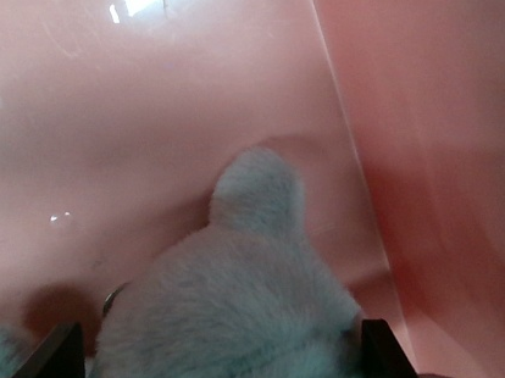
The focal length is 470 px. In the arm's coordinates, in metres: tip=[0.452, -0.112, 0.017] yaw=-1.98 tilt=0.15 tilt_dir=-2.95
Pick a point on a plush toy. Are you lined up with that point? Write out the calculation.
Plush toy: at (228, 348)
Spot straight below the gripper: (221, 297)
Error right in the picture ≈ 0.002 m
Error up in the picture ≈ 0.021 m (measured parallel to the ground, though from here the point appears below the landing spot)
Picture right, in the arm's axes = (cos(yaw), sin(yaw)) = (cos(-1.98), sin(-1.98)) = (-0.398, -0.917)
Picture up, in the arm's axes = (-sin(yaw), cos(yaw)) = (0.917, -0.398)
Move = error right × picture right + error up × picture up = 0.002 × (-0.398, -0.917) + 0.021 × (0.917, -0.398) = (0.018, -0.010) m
Target = tip + move = (0.452, -0.112) + (0.018, -0.010) = (0.470, -0.122) m
Length of the move = √(0.018² + (-0.010)²) = 0.021 m
Lined up (within 0.02 m)? 0.021 ≥ 0.02, so no
